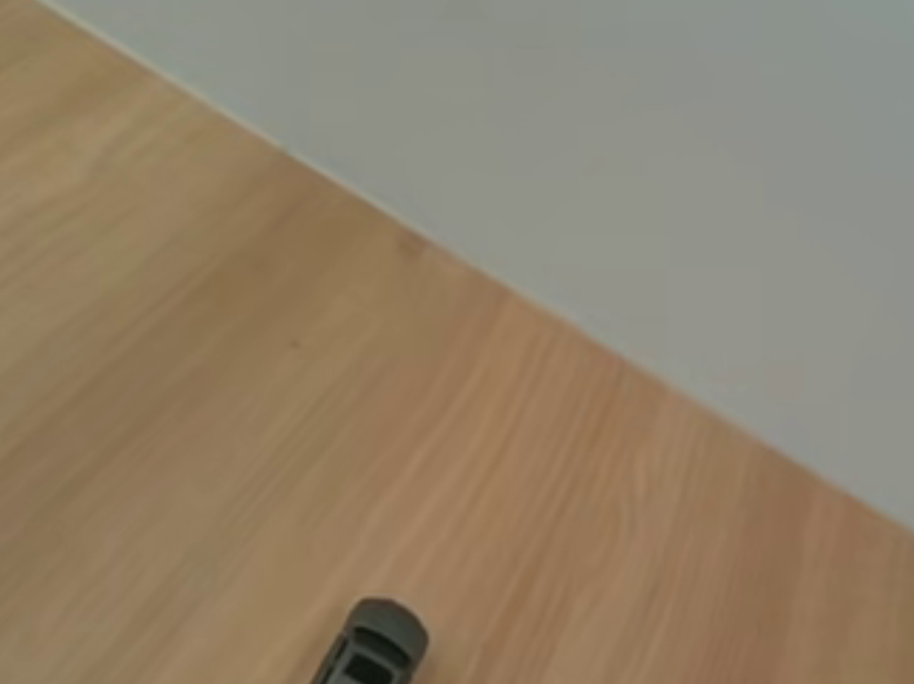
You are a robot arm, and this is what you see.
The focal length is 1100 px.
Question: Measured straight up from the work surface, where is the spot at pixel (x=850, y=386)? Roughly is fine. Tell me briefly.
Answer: It's 5 cm up.

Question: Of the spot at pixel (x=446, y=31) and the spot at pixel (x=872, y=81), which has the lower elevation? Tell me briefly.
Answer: The spot at pixel (x=446, y=31) is lower.

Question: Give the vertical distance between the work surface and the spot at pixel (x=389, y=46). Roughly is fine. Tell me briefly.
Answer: Its height is 7 cm.

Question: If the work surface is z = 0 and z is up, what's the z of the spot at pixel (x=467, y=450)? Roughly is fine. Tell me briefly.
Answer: It's 0 cm up.

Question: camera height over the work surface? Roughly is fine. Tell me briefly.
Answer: The camera is at 30 cm.

